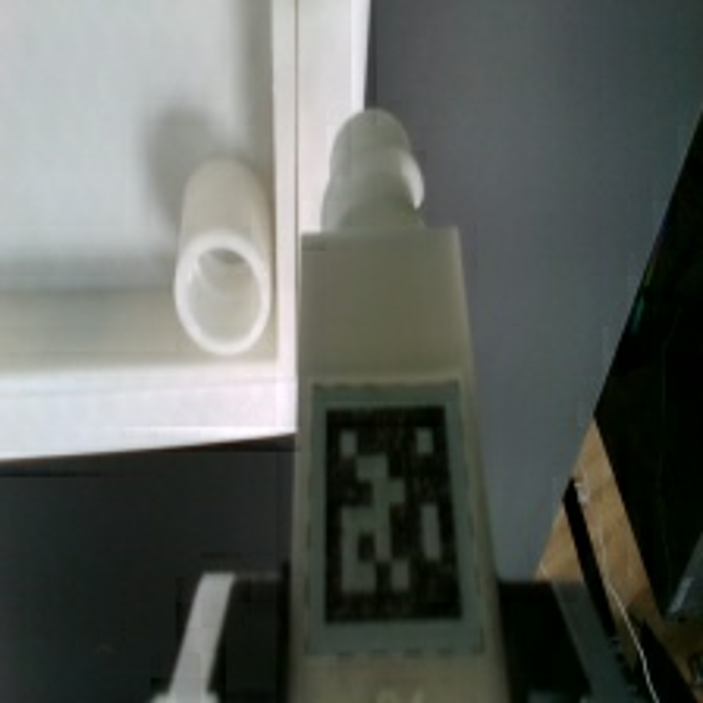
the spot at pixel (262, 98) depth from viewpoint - 175 millimeters
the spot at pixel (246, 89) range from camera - 174 millimeters
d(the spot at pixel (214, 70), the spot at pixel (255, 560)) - 175 millimeters
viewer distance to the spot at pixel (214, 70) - 170 millimeters
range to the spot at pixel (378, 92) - 183 millimeters
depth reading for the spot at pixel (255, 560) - 292 millimeters
